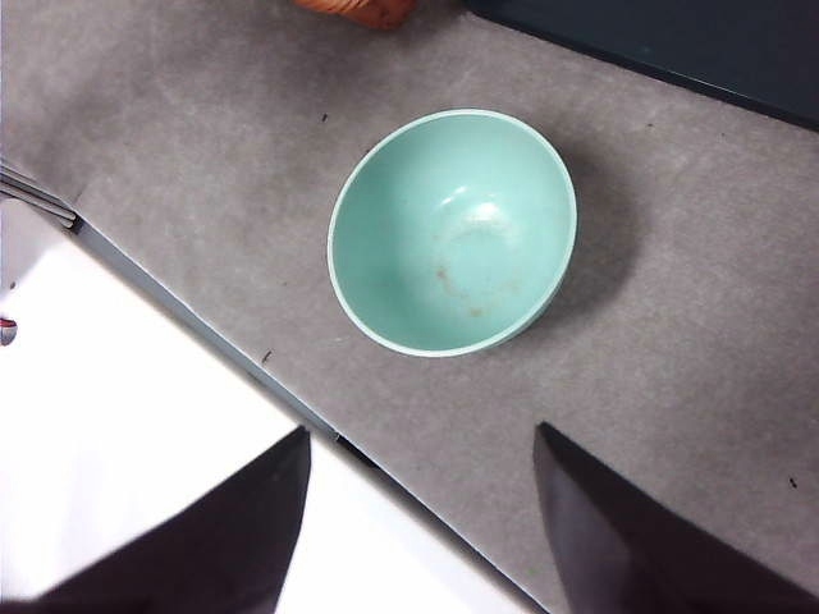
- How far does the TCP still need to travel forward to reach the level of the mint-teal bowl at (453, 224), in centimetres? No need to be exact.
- 21 cm
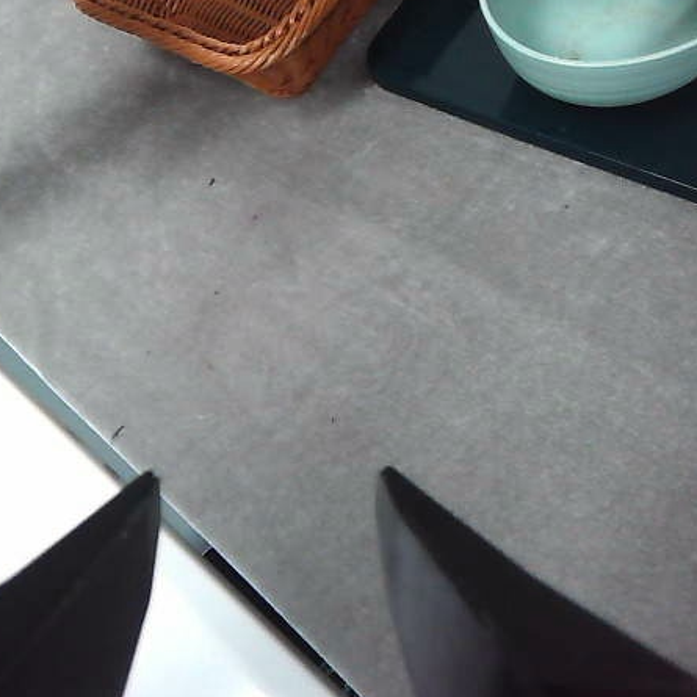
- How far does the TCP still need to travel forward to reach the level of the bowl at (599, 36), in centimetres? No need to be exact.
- 28 cm
